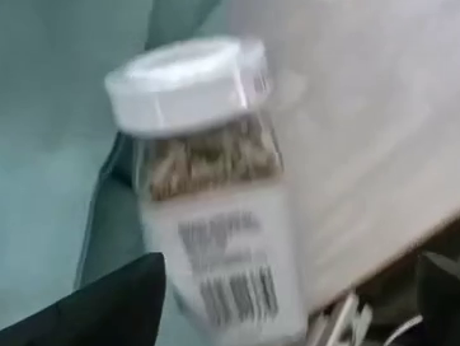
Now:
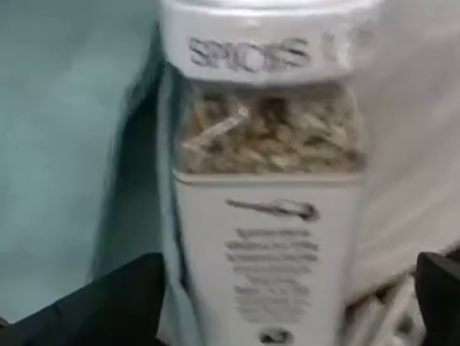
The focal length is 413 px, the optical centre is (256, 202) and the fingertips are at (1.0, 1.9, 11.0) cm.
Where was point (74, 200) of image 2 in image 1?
[57, 244]
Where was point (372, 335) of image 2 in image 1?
[323, 344]
